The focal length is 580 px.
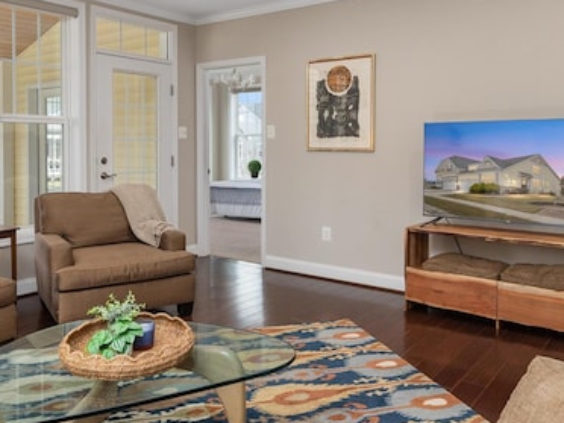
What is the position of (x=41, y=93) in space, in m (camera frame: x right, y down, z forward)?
(-2.01, -0.99, 4.71)

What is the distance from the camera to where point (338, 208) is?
202 inches

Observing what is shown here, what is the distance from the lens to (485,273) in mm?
3963

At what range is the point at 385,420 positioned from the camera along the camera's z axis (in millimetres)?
2540

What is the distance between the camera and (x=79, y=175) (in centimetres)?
496

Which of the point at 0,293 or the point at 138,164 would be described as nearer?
the point at 0,293

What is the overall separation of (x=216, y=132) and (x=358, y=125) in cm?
600

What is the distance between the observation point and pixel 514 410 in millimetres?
1366

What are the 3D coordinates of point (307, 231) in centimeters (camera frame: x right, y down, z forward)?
(23, 17, 537)

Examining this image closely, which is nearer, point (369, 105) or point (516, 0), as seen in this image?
point (516, 0)

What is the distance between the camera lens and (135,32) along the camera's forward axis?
5.43 m

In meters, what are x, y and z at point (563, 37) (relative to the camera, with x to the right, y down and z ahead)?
(1.91, -1.19, 3.90)

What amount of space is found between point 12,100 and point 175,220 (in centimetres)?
201

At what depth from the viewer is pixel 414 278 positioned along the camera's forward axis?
4243mm

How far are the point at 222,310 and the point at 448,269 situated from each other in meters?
1.63

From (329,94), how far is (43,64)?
2.46 meters

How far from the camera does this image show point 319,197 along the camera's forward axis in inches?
207

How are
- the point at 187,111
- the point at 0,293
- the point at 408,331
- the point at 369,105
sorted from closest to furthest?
the point at 0,293, the point at 408,331, the point at 369,105, the point at 187,111

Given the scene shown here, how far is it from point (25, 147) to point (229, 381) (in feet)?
11.1

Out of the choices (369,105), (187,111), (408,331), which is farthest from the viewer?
(187,111)

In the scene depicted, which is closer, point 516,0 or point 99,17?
point 516,0

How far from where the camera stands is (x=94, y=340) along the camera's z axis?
7.06 feet

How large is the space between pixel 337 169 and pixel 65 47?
2.59m
